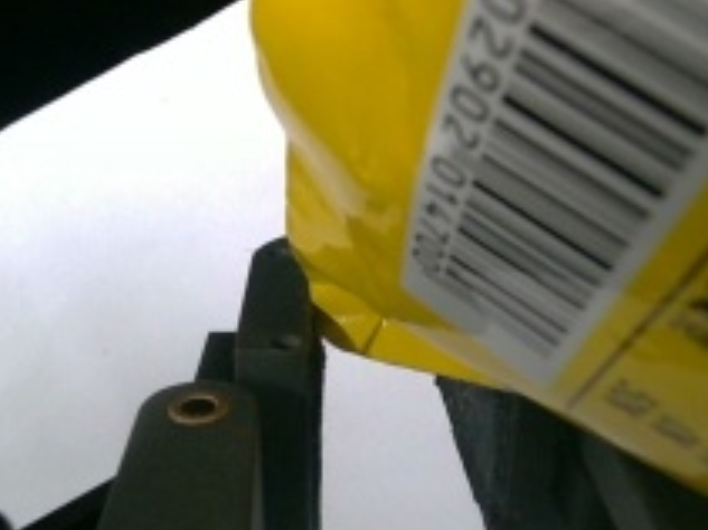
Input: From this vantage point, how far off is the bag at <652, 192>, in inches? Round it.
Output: 2 in
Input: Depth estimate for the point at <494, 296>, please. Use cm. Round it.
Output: 6 cm
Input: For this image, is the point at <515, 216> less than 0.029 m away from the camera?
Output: nope
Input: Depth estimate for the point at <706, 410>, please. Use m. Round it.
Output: 0.06 m
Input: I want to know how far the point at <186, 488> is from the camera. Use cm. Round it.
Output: 6 cm
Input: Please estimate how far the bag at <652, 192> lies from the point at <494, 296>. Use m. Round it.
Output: 0.02 m
